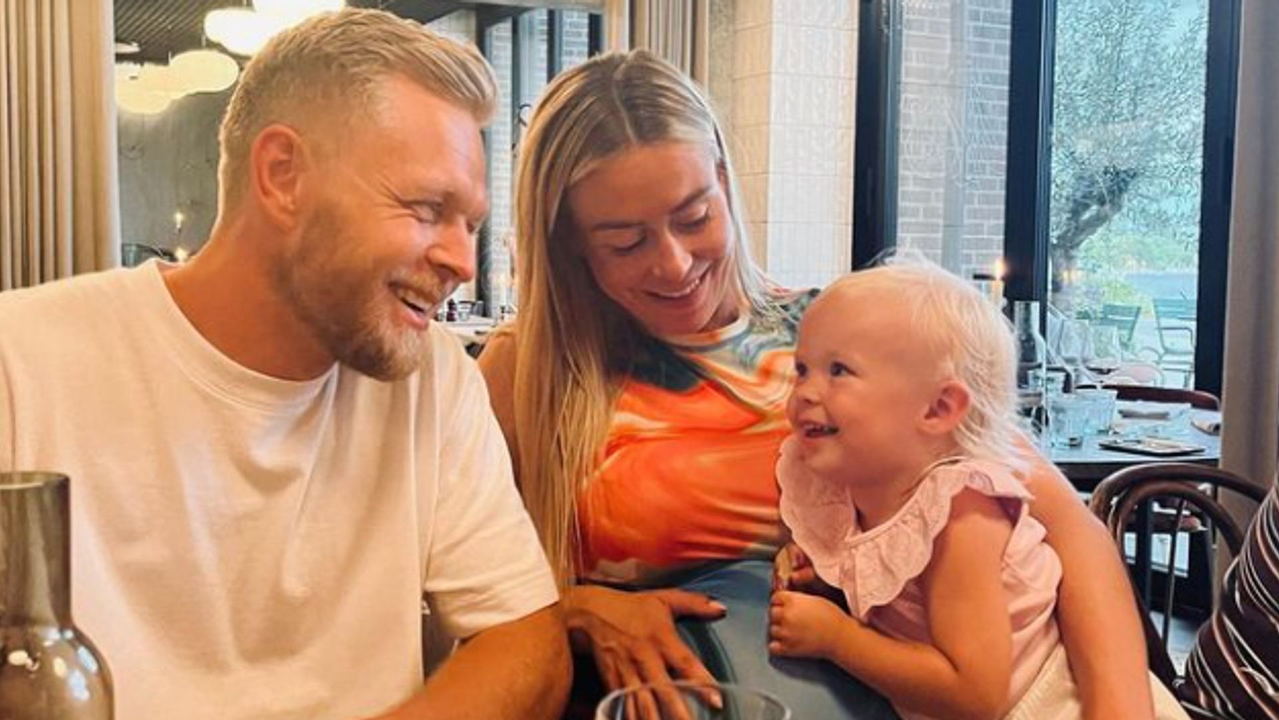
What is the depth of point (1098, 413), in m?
3.168
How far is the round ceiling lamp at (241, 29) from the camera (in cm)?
533.2
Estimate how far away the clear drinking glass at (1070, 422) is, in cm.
306.2
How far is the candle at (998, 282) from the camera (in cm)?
293.6
